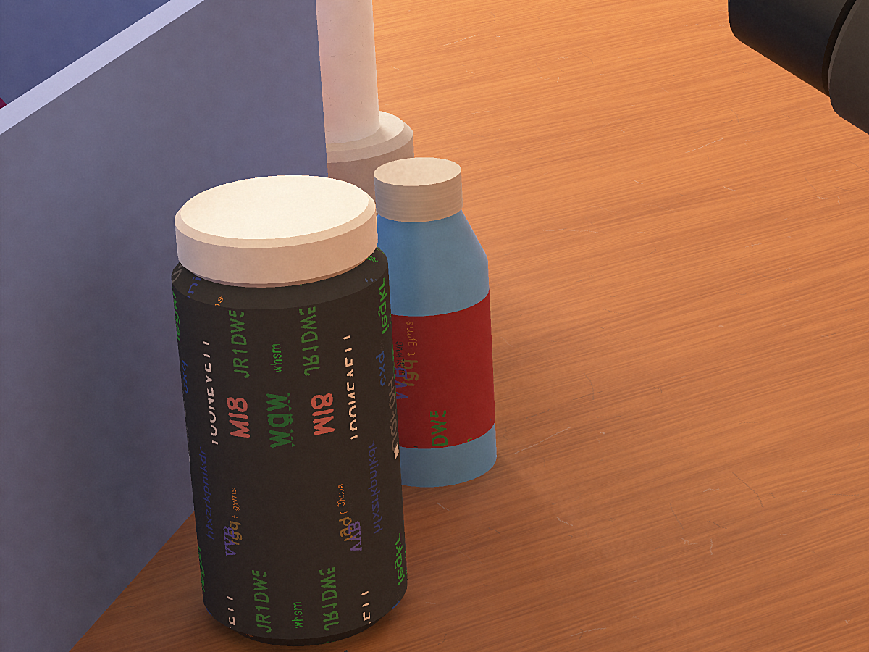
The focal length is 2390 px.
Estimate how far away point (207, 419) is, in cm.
71.6
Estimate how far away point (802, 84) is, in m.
1.259
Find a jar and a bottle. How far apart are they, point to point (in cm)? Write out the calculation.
Jar: pixel (290, 408), depth ≈ 70.4 cm
Bottle: pixel (437, 323), depth ≈ 81.6 cm
Difference in the image plane ≈ 5.0 cm
Depth difference = 81.6 − 70.4 = 11.2 cm
Distance = √(difference in the image plane² + depth difference²) = √(5.0² + 11.2²) = 12.3 cm
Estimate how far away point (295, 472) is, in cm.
71.2
